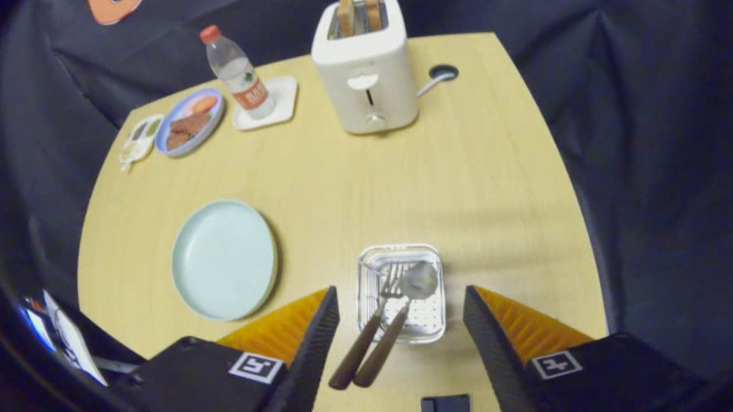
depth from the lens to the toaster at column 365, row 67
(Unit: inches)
12.5
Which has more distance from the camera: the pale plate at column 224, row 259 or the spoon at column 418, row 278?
pale plate
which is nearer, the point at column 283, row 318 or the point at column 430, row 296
point at column 283, row 318
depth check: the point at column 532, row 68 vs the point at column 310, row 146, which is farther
point at column 532, row 68
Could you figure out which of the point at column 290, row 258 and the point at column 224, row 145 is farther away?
point at column 224, row 145
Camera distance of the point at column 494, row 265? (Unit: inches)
12.6
